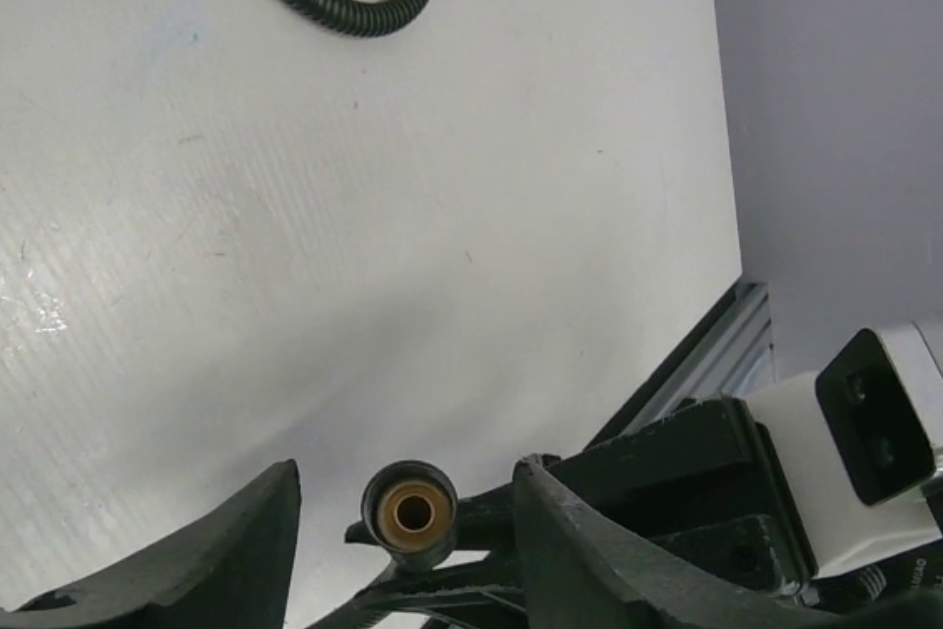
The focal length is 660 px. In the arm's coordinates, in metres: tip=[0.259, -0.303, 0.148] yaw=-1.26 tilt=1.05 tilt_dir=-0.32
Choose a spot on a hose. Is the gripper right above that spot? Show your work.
Hose: at (359, 19)
Spot straight below the gripper: (388, 472)
Error right in the picture ≈ 0.091 m (measured parallel to the ground, though from here the point appears left of the landing spot)
Error up in the picture ≈ 0.166 m
Picture right, in the arm's axes = (cos(yaw), sin(yaw)) = (cos(-1.26), sin(-1.26)) = (0.306, -0.952)
Picture up, in the arm's axes = (-sin(yaw), cos(yaw)) = (0.952, 0.306)
Move = error right × picture right + error up × picture up = 0.091 × (0.306, -0.952) + 0.166 × (0.952, 0.306) = (0.186, -0.036) m
Goal = tip + move = (0.259, -0.303) + (0.186, -0.036) = (0.445, -0.339) m
Distance to move = √(0.186² + (-0.036)²) = 0.189 m
Lined up (within 0.02 m)? 0.189 ≥ 0.02, so no
